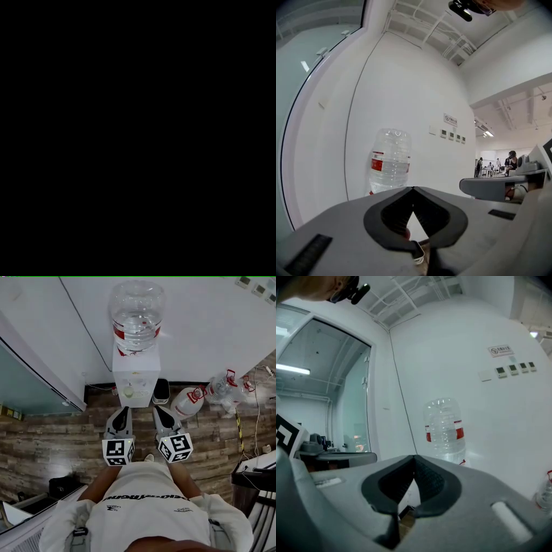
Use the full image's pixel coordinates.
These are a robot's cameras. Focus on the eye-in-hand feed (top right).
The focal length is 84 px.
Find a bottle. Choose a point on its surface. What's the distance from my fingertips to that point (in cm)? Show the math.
Where the fingertips would meet: pixel (418, 182), depth ≈ 11.0 cm
Bottle: pixel (390, 159), depth ≈ 45.4 cm
Forward = object depth − fingertip depth = 45.4 − 11.0 = 34.4 cm
Right of the fingertips ≈ -13.1 cm
Down from the fingertips ≈ 3.8 cm
Distance = √(forward² + right² + down²) = √(34.4² + (-13.1)² + 3.8²) = 37.0 cm
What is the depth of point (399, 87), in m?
0.775
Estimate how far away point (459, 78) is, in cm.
138.1
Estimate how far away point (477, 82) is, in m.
1.231
